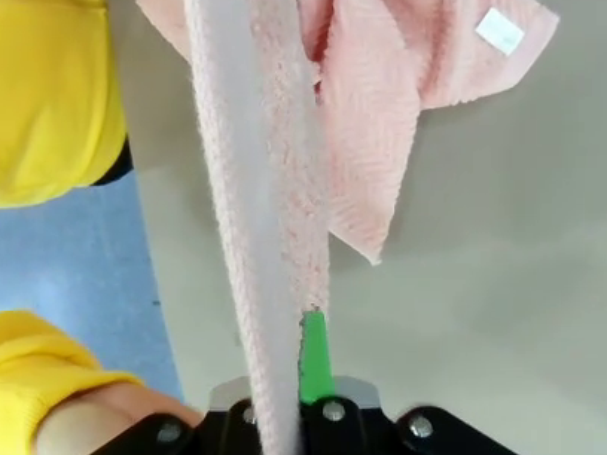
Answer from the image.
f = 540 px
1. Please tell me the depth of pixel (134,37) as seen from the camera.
54.4 centimetres.
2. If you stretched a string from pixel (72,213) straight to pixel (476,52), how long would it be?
163.6 centimetres.
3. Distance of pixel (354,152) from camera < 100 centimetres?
Yes.
